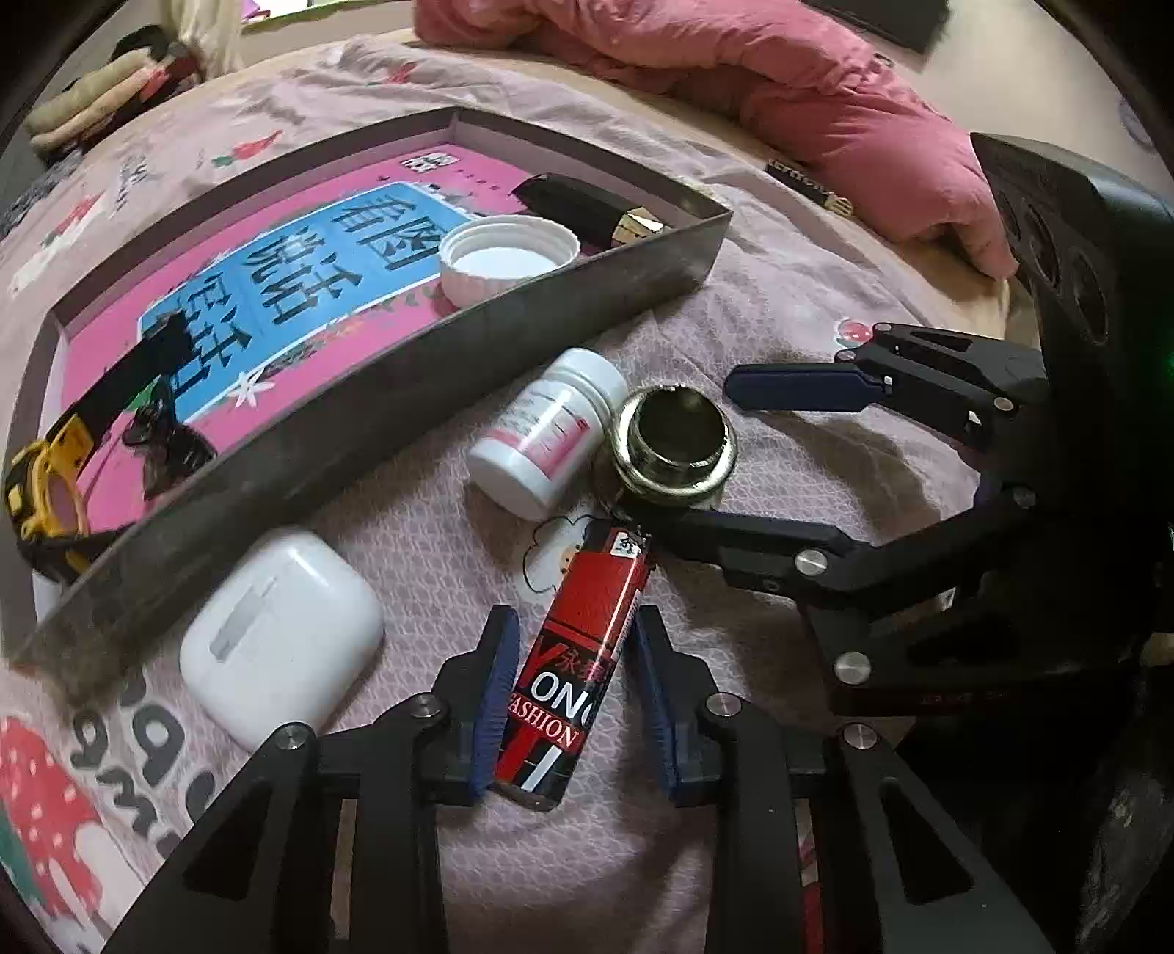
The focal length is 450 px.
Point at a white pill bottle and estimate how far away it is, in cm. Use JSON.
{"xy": [547, 434], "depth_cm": 11.3}
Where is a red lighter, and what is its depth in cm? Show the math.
Position in the image: (580, 661)
Opposite edges: (530, 650), (610, 682)
Span in the image = sqrt((610 - 530)**2 + (682 - 650)**2) = 86 px
True span ~ 2.1 cm
Depth = focal length * true span / span in the image = 450 * 2.1 / 86 = 11.0 cm
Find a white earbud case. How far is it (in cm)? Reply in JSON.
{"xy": [283, 635], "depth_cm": 8.8}
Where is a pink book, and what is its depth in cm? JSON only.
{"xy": [301, 293], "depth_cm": 14.2}
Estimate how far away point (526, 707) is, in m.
0.100
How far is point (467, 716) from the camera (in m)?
0.078
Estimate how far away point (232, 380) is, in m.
0.119
